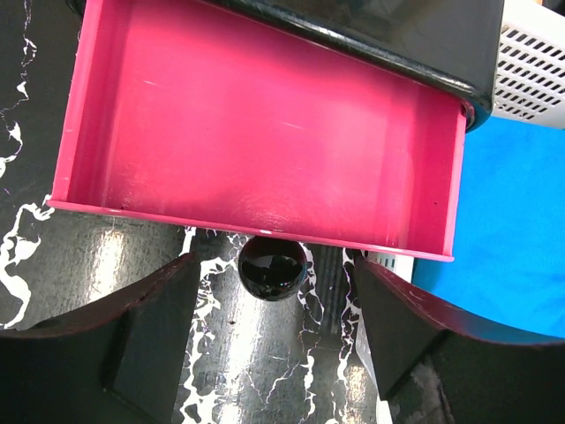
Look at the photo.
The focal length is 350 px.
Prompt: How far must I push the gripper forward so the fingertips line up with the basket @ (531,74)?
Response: 9.2 inches.

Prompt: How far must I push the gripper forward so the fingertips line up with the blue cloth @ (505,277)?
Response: 2.0 inches.

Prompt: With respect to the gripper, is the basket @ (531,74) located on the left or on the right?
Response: Right.

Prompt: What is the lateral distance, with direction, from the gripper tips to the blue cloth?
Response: Right: 6.7 inches.

